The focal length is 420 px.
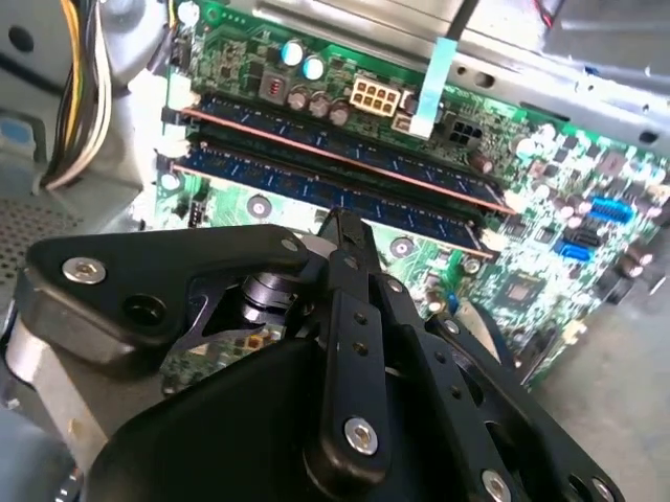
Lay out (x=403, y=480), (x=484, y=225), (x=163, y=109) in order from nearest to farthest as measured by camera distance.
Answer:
(x=403, y=480) < (x=163, y=109) < (x=484, y=225)

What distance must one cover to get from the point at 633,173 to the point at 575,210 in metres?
0.03

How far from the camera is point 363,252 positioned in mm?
134

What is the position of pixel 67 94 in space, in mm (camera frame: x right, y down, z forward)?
(-116, -68, 178)

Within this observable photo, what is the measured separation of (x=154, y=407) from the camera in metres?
0.06

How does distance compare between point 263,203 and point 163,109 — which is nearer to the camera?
point 163,109

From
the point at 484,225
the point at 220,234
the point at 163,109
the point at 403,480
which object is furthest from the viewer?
the point at 484,225

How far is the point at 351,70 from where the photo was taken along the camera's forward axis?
17.0cm

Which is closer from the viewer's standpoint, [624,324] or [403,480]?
[403,480]

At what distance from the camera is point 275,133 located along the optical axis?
0.523ft

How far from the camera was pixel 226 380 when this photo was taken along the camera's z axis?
2.72 inches

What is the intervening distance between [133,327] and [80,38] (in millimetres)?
161

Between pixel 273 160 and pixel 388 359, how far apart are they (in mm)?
113

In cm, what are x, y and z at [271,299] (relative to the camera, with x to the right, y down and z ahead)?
(-1.6, 1.3, 10.6)

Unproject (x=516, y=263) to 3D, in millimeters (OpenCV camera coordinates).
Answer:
(96, 7, 217)

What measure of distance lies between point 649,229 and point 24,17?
0.30 meters

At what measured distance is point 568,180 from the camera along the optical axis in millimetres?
194

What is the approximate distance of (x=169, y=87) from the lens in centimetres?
17.5

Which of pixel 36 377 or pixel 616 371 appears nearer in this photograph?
pixel 36 377

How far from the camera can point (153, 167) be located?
0.669 feet

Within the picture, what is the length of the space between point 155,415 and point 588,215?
8.35 inches

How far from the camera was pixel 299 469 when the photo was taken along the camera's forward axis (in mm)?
60

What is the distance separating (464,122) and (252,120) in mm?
86
